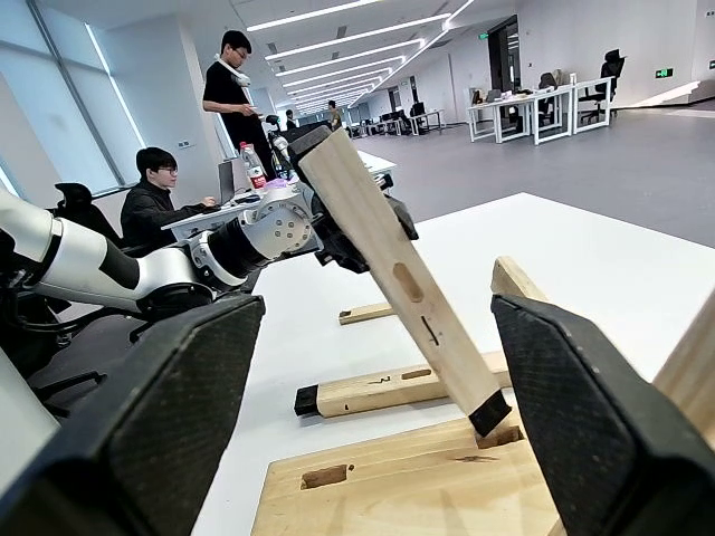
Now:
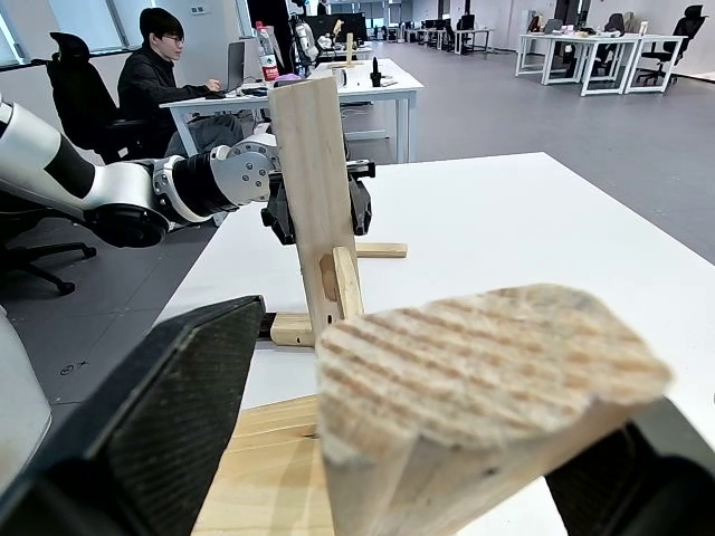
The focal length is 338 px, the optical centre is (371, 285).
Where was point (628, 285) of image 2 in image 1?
[655, 286]
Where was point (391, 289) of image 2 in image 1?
hidden
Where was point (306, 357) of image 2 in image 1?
[359, 423]
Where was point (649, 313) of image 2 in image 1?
[686, 306]
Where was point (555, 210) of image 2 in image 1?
[556, 236]
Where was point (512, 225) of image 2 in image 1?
[520, 257]
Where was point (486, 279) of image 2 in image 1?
hidden
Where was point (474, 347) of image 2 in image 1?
moved
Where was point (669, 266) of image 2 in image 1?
[685, 261]
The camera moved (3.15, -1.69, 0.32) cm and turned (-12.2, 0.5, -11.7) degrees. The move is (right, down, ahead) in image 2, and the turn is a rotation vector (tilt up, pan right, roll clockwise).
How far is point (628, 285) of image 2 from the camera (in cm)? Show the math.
Same point in image 1: (655, 286)
Lens distortion: small
With the camera's turn undone = (655, 286) rotated by (12.2, -0.5, 11.7) degrees = (652, 272)
Parallax in x = 652 − 628 = 24 px
Pixels from centre = 652 − 371 = 281 px
Depth = (focal length × move right − pixels from centre × move ahead) ÷ parallax = (338 × 3.15 − 281 × 0.32) ÷ 24 = (1064.7 − 89.92) ÷ 24 = 974.78 ÷ 24 = 40.6 cm
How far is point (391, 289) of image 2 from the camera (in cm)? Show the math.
Same point in image 1: hidden, so can't triangulate
Depth ≈ 43.5 cm
